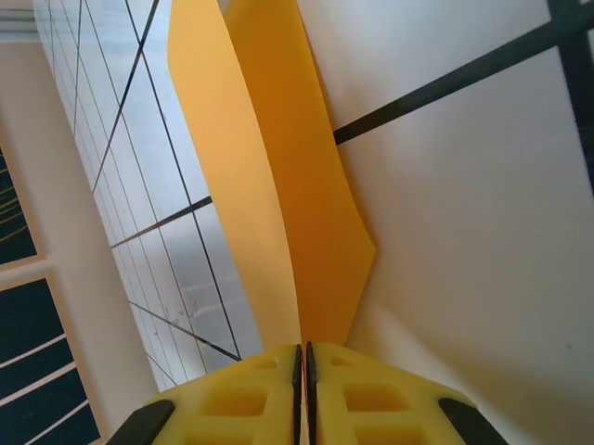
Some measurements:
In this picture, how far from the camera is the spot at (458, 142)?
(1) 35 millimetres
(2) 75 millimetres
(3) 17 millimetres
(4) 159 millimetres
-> 2
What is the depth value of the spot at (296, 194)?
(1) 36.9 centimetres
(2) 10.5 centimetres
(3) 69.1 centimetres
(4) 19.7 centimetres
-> 2
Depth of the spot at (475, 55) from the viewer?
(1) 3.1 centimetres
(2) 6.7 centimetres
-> 2
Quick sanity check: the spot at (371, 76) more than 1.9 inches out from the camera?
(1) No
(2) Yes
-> 2
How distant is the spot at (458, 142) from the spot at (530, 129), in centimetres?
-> 1.4 centimetres
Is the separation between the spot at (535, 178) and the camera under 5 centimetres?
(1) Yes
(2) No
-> 2
